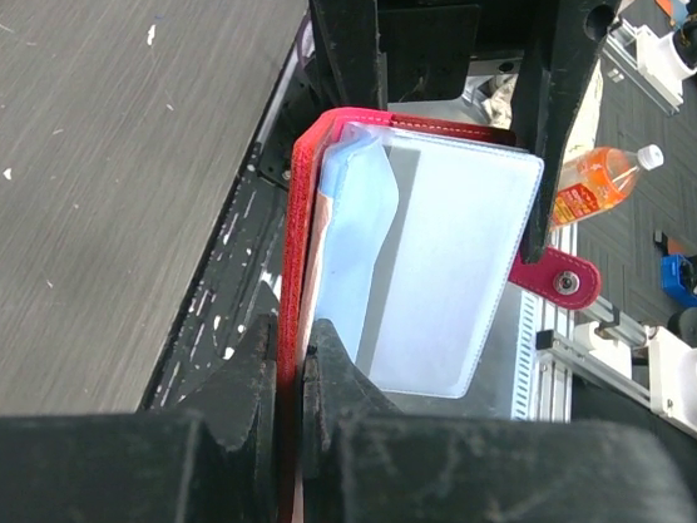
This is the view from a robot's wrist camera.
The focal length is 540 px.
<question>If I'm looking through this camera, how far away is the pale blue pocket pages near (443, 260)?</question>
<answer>roughly 18.5 centimetres</answer>
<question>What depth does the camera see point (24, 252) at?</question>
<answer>roughly 44.5 centimetres</answer>
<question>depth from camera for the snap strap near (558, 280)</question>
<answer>roughly 21.2 centimetres</answer>
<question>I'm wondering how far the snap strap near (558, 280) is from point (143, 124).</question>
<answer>roughly 47.4 centimetres</answer>
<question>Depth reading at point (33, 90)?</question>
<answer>roughly 49.0 centimetres</answer>
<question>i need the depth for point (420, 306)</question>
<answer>roughly 19.1 centimetres</answer>
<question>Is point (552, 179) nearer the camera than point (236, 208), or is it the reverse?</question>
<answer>point (552, 179)</answer>
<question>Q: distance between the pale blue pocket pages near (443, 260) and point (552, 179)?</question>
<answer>roughly 4.6 centimetres</answer>
